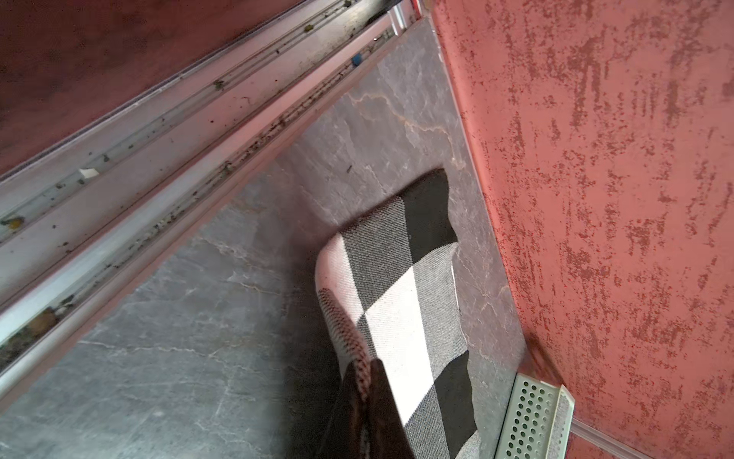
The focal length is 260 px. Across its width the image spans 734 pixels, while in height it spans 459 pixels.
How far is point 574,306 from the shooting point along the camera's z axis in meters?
0.470

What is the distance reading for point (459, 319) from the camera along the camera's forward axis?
364 mm

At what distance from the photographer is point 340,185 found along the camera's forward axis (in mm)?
210

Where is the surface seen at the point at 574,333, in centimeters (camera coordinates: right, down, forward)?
(42.6, 20.1, 52.0)

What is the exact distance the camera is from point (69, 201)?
0.471ft

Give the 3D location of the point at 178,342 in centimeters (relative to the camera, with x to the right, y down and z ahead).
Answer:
(-10.5, 6.1, 14.5)

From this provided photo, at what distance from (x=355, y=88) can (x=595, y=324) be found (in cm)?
57.1

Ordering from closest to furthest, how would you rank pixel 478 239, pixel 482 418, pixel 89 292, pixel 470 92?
1. pixel 89 292
2. pixel 470 92
3. pixel 478 239
4. pixel 482 418

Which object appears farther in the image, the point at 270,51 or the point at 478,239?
the point at 478,239

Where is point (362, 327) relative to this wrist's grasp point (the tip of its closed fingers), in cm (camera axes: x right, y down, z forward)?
(-0.2, 3.1, 12.9)

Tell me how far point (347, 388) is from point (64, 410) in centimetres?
14.2

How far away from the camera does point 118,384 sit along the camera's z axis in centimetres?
13.0

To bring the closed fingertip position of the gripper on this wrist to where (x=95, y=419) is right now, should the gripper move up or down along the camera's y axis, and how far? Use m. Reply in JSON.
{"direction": "down", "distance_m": 0.037}

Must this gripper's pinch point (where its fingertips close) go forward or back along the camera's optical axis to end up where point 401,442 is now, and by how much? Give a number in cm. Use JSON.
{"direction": "back", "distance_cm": 3.4}

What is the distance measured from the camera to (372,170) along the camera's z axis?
23.2cm

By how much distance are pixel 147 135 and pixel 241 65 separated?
0.270 ft

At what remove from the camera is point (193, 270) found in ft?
0.481

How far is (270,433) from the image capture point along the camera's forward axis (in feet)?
0.619

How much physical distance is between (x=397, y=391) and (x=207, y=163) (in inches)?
10.32

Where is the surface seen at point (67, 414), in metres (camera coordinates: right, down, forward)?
(-0.138, 0.081, 0.119)

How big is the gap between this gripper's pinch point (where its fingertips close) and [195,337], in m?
0.114

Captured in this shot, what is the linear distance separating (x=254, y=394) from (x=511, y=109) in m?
0.378

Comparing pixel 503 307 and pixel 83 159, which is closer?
pixel 83 159

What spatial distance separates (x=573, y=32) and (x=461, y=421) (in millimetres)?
483

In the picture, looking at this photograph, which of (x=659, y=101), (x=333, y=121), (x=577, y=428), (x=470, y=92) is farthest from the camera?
(x=577, y=428)

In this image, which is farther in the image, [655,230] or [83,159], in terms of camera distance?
[655,230]

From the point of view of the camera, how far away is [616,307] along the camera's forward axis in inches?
16.25
